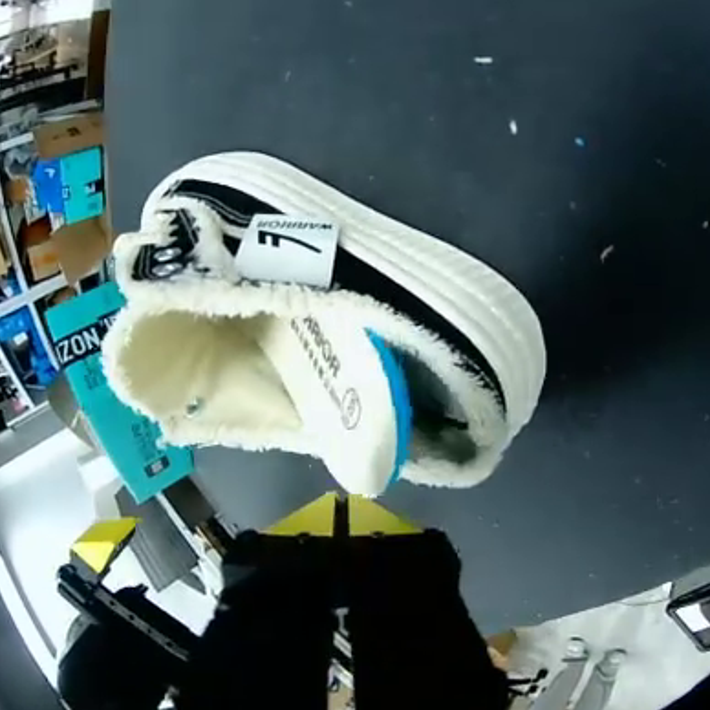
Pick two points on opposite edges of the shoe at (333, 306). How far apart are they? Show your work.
Real size ≈ 11.2 cm
Opposite edges: (263, 449), (380, 214)
Size in the image = √((380 − 263)² + (449 − 214)²) = 263 px
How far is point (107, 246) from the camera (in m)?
1.446
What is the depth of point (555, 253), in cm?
11.2
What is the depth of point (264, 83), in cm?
16.8
